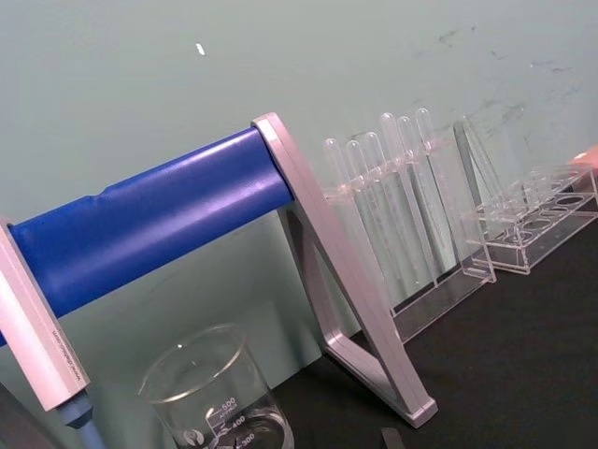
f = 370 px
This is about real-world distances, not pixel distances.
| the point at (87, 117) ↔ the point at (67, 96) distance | 2.4cm. |
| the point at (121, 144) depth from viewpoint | 37.4cm. |
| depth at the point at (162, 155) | 38.9cm. |
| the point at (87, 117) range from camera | 36.1cm. |
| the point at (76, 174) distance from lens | 36.1cm. |
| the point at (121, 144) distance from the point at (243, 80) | 14.8cm. |
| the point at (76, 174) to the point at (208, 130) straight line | 13.9cm. |
